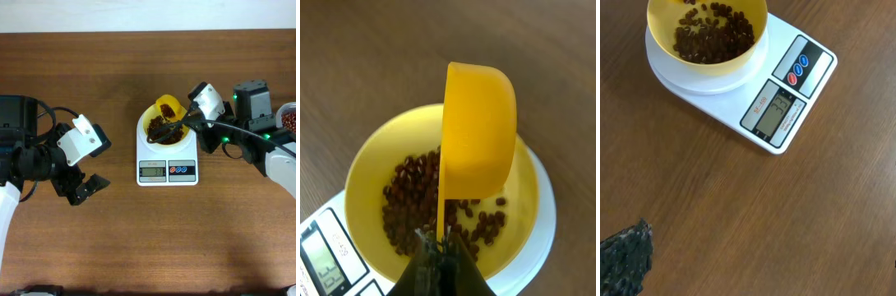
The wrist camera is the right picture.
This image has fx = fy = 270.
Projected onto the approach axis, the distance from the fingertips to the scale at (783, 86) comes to 25.5 cm.
